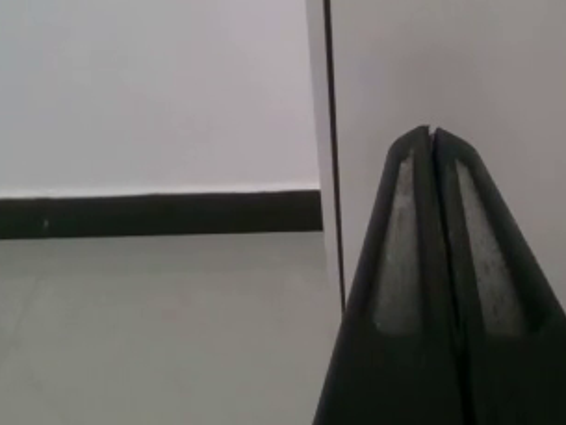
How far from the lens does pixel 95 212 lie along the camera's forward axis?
0.930 meters

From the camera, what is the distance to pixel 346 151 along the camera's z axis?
1.423ft

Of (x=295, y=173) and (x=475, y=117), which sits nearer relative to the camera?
(x=475, y=117)

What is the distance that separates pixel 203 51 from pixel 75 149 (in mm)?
242

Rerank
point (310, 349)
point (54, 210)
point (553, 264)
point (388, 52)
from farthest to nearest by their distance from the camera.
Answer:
point (54, 210) → point (310, 349) → point (553, 264) → point (388, 52)

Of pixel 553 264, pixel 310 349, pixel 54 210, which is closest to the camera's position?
pixel 553 264

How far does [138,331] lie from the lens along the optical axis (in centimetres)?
85.8

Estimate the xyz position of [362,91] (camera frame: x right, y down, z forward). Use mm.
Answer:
(53, -80, 398)

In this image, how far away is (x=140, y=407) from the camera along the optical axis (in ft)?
2.591

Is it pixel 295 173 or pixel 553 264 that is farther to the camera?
pixel 295 173

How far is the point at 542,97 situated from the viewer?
15.45 inches

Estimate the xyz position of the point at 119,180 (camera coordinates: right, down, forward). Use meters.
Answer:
(-0.223, -0.046, 0.896)

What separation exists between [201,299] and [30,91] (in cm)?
34.5

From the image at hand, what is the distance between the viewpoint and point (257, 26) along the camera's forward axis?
0.711 m

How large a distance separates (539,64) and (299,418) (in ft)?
1.750

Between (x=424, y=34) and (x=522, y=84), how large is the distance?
3.16 inches

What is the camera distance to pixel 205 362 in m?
0.817

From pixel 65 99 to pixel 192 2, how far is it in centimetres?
22.1

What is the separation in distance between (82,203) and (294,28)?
1.372 ft

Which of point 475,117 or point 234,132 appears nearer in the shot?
point 475,117

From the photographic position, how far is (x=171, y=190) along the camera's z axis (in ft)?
2.962

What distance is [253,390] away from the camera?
78.4 cm

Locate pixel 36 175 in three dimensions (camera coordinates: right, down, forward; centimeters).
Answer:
(-33.5, -5.3, 90.1)
